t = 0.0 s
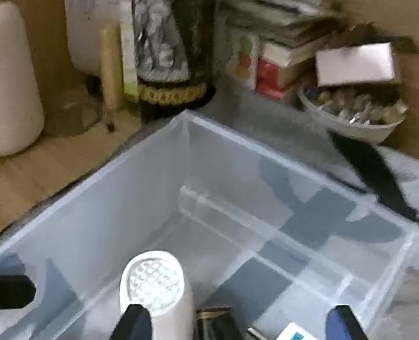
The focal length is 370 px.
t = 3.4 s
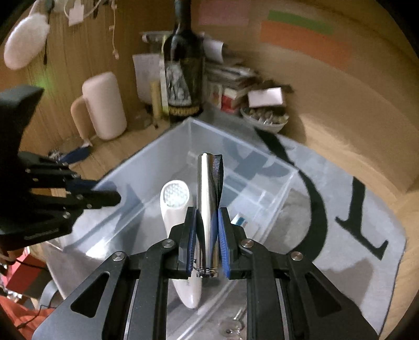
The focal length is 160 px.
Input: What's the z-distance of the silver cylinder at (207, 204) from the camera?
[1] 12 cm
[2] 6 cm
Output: 1
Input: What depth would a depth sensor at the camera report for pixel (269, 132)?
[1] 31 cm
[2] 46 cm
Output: 1
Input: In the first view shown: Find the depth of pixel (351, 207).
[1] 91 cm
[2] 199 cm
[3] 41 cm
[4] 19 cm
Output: 4
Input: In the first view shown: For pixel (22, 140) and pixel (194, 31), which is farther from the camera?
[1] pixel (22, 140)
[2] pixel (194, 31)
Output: 1
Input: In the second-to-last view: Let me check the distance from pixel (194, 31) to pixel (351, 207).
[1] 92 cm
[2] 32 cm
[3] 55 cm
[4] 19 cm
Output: 4
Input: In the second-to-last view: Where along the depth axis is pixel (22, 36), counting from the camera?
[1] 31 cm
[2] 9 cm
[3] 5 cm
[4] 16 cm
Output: 1
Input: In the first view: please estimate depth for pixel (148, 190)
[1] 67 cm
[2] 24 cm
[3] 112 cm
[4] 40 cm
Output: 2
